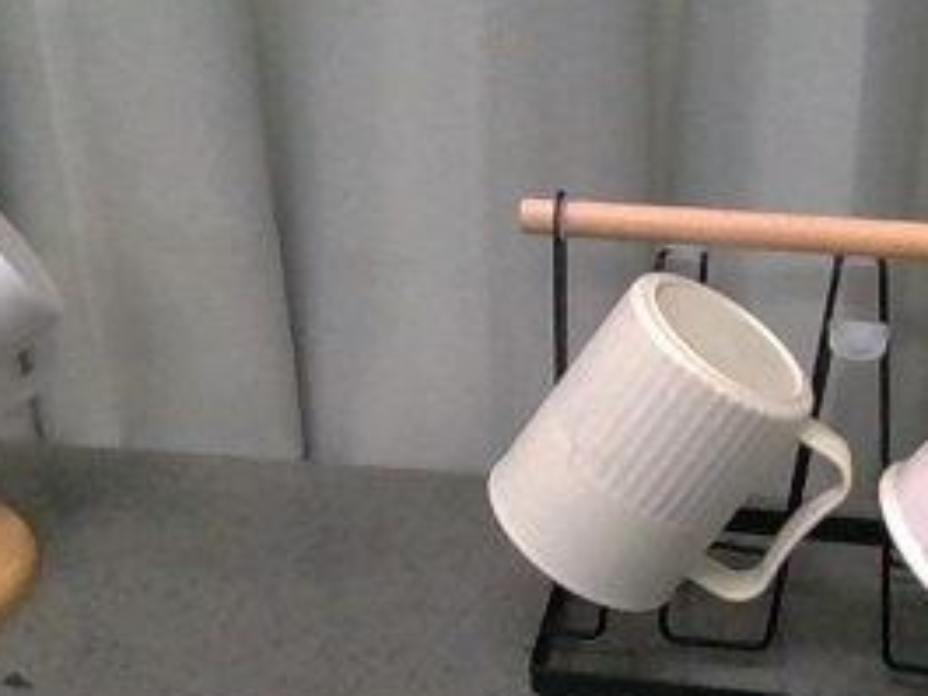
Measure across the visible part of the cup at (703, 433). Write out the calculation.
Actual size ≈ 11.2 cm
Edges: (581, 593), (775, 341)
Apparent size = √((775 − 581)² + (593 − 341)²) = 318 px
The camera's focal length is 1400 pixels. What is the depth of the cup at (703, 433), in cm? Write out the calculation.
Depth = focal length × actual size / apparent size = 1400 × 11.2 / 318 = 49.3 cm
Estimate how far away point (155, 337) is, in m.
0.67
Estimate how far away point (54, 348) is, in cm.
68.0
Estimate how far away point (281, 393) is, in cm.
68.2
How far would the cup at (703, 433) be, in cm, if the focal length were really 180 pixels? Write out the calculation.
Depth = focal length × actual size / apparent size = 180 × 11.2 / 318 = 6.3 cm
